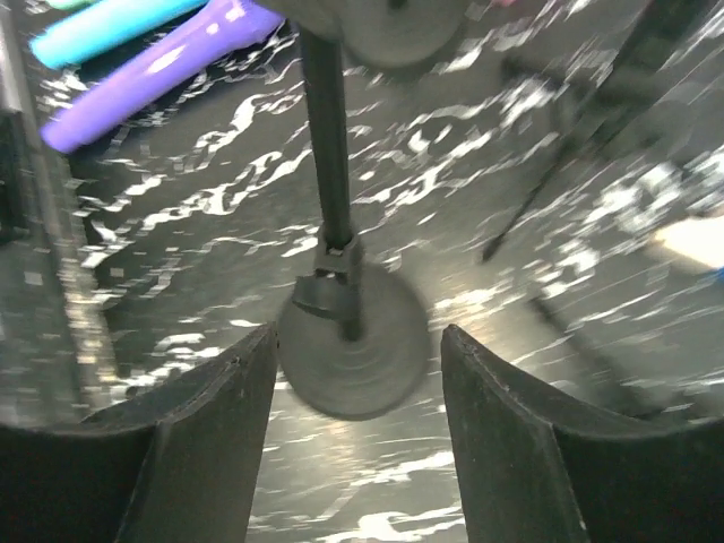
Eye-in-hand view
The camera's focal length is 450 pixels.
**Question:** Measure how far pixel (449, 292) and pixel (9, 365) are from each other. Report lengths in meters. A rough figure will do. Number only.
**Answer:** 0.39

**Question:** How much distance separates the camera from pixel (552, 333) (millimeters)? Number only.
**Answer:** 322

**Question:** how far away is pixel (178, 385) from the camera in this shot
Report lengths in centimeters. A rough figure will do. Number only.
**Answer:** 9

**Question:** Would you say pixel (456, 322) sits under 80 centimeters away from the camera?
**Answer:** yes

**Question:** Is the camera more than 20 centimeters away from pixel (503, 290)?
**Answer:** yes

